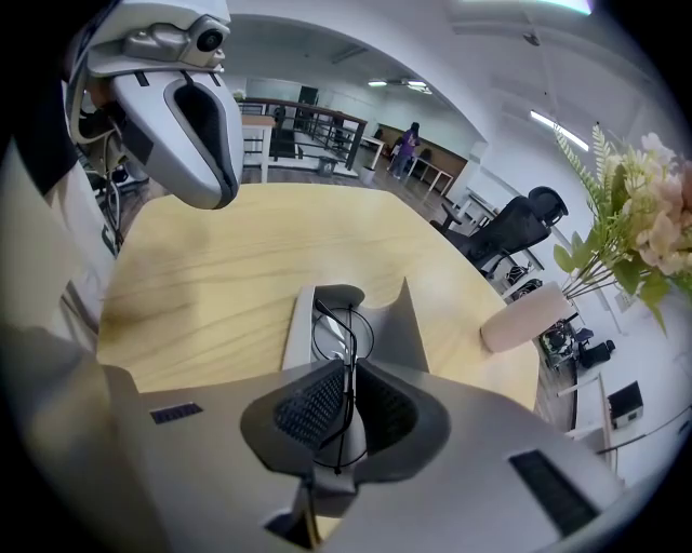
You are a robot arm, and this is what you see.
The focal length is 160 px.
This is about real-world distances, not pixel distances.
straight-line distance the point at <452, 193> to the point at <495, 267>: 4258 mm
depth at the point at <284, 281>: 163 mm
depth reading for the point at <495, 267>: 1037 mm
